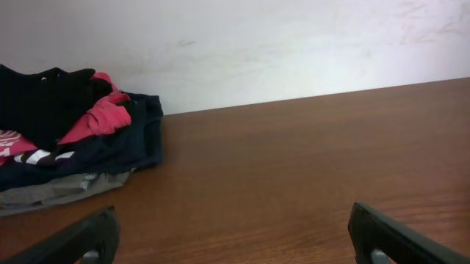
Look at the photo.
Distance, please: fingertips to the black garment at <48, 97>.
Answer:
approximately 40.5 cm
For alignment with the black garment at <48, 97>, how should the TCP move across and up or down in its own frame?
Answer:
29.0 cm left, 4.0 cm down
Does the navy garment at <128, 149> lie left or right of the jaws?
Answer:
left
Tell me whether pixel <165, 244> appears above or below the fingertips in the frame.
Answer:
below
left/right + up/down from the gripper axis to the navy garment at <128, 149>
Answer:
17.0 cm left, 11.9 cm down
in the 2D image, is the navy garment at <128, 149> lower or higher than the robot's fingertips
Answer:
higher
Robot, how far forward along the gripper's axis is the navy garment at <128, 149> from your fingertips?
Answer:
approximately 25.5 cm
